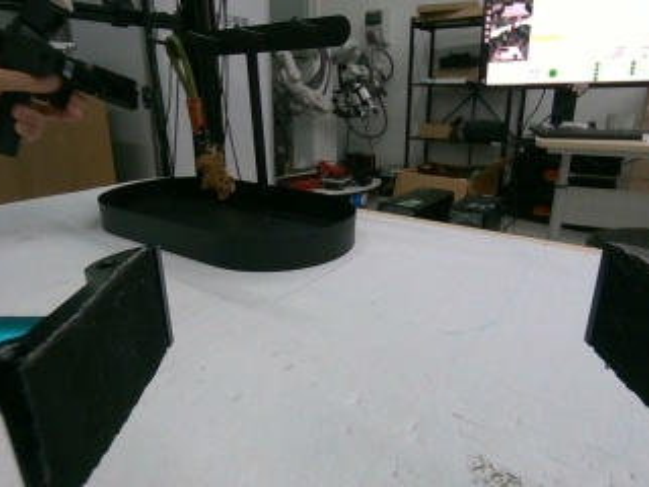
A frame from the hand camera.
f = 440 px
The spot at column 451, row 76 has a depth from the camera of 3.04 meters.
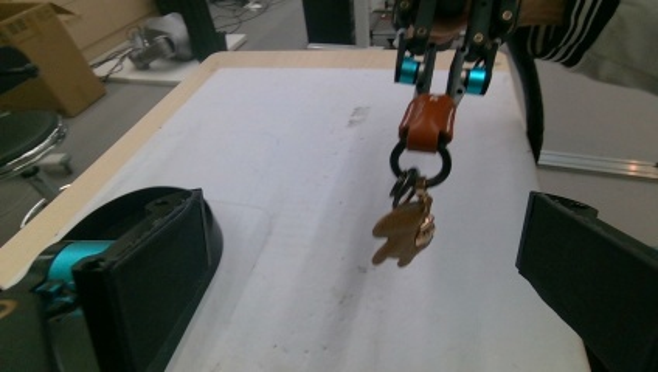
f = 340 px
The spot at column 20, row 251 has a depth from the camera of 0.38 meters.
